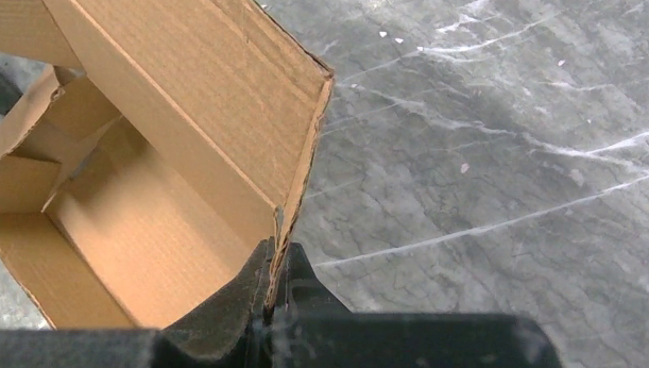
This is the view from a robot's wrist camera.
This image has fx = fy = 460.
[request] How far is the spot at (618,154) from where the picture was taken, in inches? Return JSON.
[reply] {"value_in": 9.4}
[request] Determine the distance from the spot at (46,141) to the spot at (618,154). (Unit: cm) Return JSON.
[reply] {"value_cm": 30.9}
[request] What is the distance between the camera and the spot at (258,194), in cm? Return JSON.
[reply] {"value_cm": 13.2}
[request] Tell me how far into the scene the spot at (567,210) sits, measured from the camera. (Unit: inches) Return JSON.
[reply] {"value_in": 9.4}
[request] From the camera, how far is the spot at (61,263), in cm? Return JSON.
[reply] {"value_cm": 27.5}
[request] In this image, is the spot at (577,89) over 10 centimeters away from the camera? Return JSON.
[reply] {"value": true}
